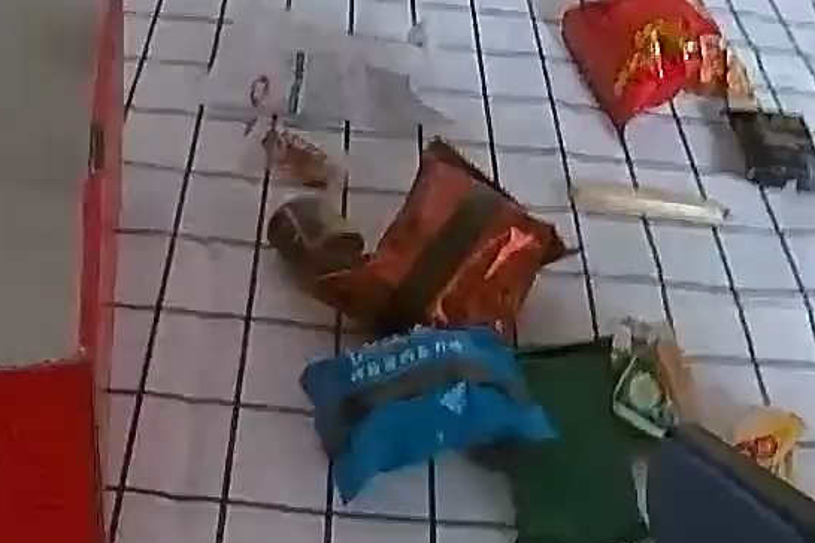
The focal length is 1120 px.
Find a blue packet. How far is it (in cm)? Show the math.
Position in the image: (432, 391)
Edge pixels: (319, 435), (521, 373)
Size in pixels = √((521 − 319)² + (435 − 373)²) = 211 px
Real size ≈ 7.8 cm
Depth = focal length × real size ÷ size in pixels = 1120 × 7.8 ÷ 211 = 41.4 cm
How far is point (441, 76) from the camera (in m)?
0.619
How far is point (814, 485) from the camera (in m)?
0.411
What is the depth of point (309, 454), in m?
0.410
